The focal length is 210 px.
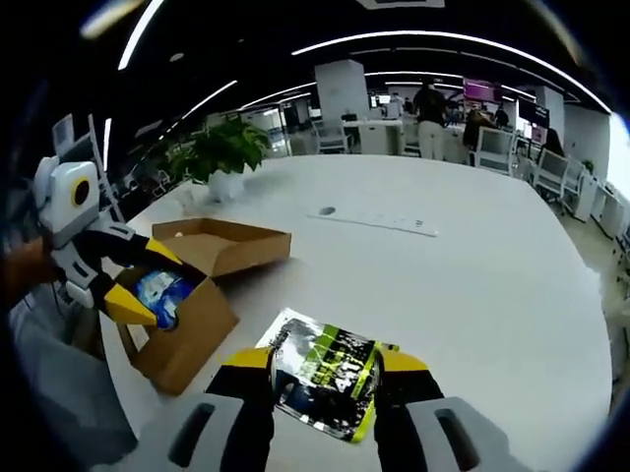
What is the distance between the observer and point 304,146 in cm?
466.1

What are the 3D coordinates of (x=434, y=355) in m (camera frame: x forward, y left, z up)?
(0.190, -0.124, -0.116)

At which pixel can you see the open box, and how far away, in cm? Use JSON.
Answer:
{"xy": [192, 295], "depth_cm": 20.0}

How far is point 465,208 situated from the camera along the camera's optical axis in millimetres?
416

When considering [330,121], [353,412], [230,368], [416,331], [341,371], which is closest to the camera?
[230,368]

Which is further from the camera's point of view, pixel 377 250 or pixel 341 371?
pixel 377 250

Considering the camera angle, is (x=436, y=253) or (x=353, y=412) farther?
(x=436, y=253)

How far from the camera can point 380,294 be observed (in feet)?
0.91

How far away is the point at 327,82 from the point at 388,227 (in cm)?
566.2

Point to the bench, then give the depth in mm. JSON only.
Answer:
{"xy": [472, 285], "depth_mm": 250}

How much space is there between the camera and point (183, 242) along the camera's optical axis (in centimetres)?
36.7

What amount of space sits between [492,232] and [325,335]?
393mm

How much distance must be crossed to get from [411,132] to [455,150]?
2.143 feet

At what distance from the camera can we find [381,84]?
4.33 meters

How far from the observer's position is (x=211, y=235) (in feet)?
1.48

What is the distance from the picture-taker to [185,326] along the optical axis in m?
0.19

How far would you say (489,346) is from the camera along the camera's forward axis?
6.82 inches

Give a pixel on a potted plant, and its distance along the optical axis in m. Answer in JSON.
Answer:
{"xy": [221, 157], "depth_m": 0.569}

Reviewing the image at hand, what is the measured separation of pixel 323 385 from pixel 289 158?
116.0cm

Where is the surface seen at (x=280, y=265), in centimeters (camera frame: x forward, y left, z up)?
(36.1, 7.8, -2.1)

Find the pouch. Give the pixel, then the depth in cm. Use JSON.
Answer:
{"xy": [330, 369], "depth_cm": 20.2}
